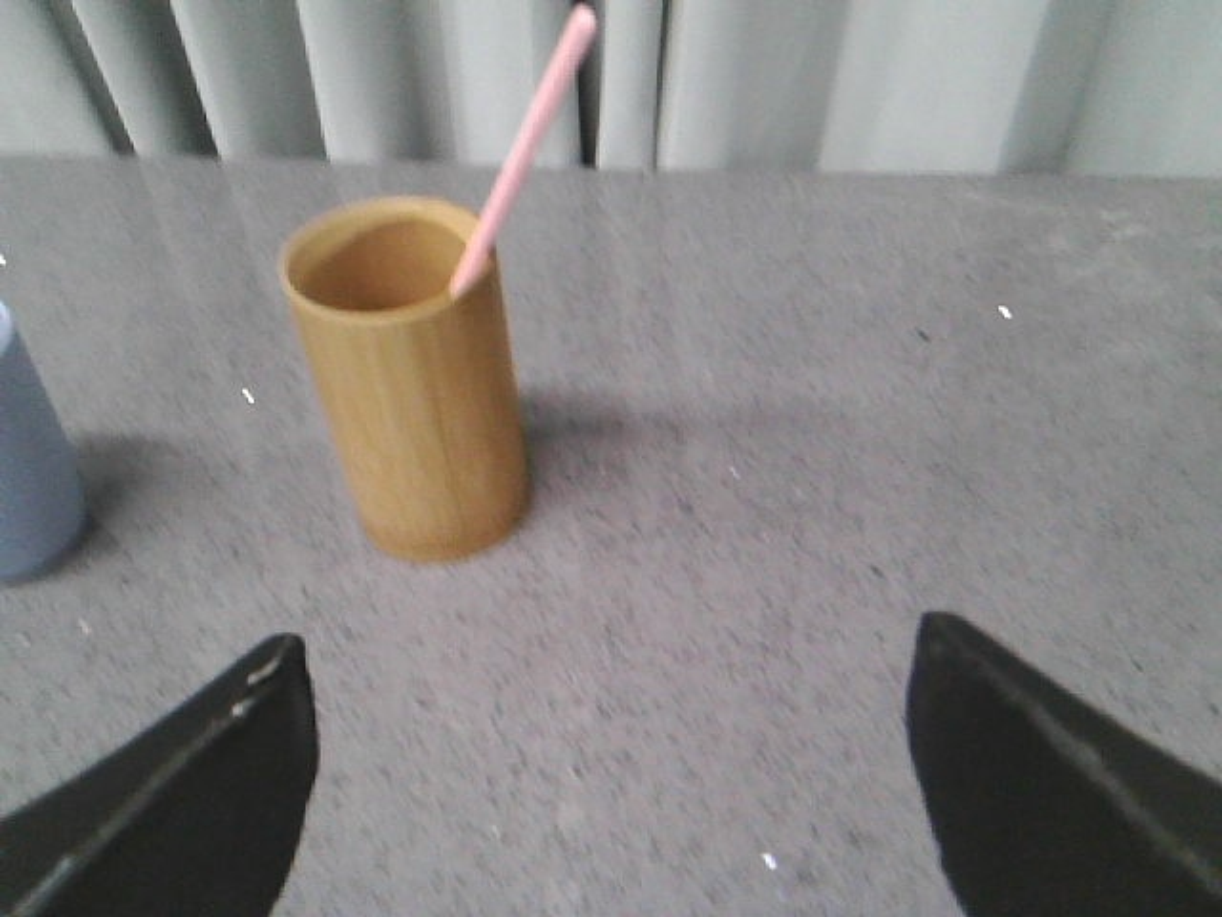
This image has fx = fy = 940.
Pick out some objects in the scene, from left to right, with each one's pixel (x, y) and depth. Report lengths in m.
orange-brown cup: [415, 383], 0.332 m
pink stick: [560, 71], 0.293 m

